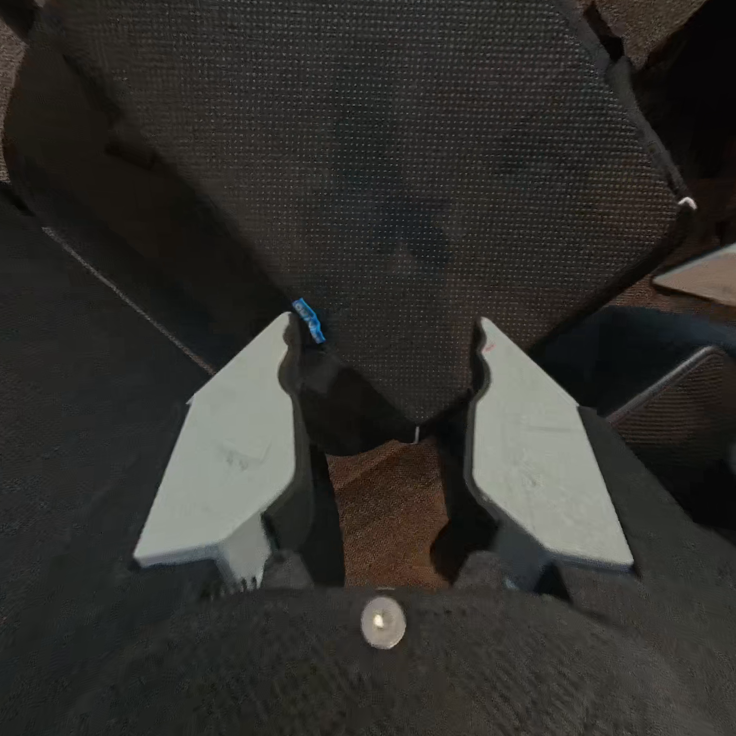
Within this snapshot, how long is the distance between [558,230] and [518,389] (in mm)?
245

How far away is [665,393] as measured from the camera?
0.236 m

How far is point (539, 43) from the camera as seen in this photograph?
0.828ft

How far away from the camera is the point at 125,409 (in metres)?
0.290

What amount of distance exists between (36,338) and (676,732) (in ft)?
1.143

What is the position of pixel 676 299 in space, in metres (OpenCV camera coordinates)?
(0.756, -0.168, 0.891)

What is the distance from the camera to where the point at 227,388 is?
99 mm

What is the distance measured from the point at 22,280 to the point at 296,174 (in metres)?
0.215

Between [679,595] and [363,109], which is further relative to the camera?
[363,109]

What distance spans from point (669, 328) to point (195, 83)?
51.3 centimetres

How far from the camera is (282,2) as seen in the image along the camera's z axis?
259mm

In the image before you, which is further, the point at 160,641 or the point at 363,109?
the point at 363,109

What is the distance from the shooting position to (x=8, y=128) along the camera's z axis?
0.339m

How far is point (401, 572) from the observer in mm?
1155

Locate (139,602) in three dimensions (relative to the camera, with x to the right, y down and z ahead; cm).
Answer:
(-3.2, 3.4, 5.8)

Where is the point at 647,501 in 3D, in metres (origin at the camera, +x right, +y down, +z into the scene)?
(0.051, 0.024, 0.068)

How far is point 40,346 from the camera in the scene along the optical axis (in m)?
0.268

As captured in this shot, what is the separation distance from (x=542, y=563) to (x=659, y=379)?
0.238 meters

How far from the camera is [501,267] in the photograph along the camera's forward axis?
293mm

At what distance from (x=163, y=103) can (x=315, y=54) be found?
11.7 cm
